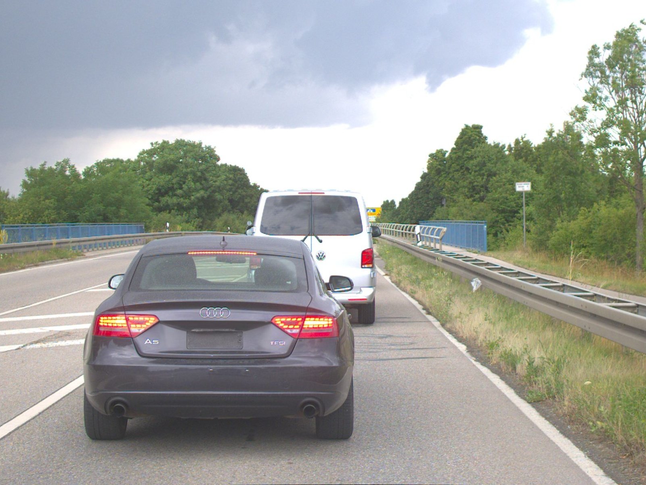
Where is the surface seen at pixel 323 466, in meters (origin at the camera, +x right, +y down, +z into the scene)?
(0.00, 1.39, 8.69)

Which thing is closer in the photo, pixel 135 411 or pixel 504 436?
pixel 135 411

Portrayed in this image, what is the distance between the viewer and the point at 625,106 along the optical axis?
110ft

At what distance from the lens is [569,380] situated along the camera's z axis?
11489 mm

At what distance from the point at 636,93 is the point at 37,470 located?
94.1 feet

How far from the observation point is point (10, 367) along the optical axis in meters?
14.2

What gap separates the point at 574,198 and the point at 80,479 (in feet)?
133

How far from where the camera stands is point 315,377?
8542mm

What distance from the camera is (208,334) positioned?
338 inches

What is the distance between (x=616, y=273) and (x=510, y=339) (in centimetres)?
2010

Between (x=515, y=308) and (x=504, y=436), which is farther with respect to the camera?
(x=515, y=308)

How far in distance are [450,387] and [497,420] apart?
205cm

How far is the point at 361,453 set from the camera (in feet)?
29.5

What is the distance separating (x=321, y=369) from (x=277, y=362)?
279 millimetres

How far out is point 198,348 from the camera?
28.0 ft

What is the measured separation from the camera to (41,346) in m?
16.5

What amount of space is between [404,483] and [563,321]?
30.3ft

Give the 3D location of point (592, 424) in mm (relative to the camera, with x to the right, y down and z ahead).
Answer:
(1918, 1287, 9829)

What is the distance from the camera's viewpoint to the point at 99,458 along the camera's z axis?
895 cm

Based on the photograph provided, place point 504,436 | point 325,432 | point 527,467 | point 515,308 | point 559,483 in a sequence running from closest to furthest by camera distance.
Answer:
1. point 559,483
2. point 527,467
3. point 325,432
4. point 504,436
5. point 515,308

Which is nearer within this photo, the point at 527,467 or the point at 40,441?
the point at 527,467

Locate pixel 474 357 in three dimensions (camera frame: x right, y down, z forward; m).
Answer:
(1.71, 1.29, 15.64)

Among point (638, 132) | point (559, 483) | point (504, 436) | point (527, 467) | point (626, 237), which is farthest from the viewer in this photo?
point (626, 237)
